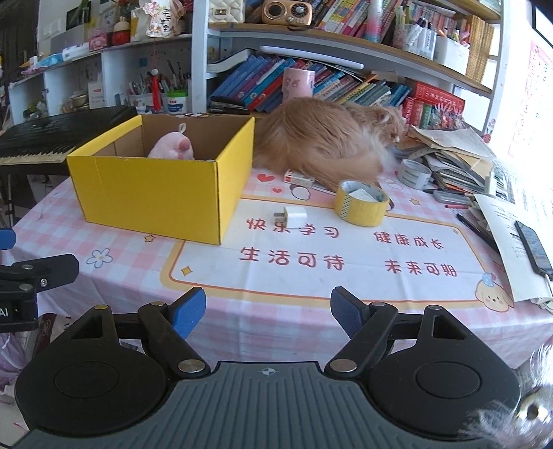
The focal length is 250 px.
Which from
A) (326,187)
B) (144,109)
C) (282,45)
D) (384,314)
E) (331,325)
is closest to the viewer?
(384,314)

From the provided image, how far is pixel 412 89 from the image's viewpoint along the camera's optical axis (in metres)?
0.67

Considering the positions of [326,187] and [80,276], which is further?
[326,187]

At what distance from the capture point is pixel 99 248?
0.30 metres

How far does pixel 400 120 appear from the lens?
1.877 feet

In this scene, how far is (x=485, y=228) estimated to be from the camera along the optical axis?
0.41 m

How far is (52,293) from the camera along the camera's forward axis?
313 mm

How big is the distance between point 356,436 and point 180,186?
28.4 cm

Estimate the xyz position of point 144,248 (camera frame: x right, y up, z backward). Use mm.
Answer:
(-161, -26, -313)

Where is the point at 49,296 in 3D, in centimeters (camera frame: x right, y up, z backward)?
(-38.4, -11.8, -32.4)

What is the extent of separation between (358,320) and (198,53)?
757mm

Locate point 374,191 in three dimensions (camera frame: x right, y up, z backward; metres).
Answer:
(0.188, 0.066, -0.419)

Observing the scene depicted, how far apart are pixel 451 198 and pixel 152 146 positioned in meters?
0.68

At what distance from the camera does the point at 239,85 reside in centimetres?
71.4

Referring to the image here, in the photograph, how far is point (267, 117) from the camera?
53.6 cm

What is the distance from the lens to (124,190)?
0.29 m

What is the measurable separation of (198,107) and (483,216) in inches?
32.39

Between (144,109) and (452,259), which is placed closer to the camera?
(452,259)

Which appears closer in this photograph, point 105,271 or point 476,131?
point 105,271

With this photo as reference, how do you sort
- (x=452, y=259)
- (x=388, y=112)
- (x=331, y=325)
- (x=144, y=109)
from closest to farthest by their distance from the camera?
(x=331, y=325), (x=452, y=259), (x=388, y=112), (x=144, y=109)

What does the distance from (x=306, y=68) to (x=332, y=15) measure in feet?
0.64

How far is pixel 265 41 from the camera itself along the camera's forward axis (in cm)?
71.7

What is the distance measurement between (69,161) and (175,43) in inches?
33.06
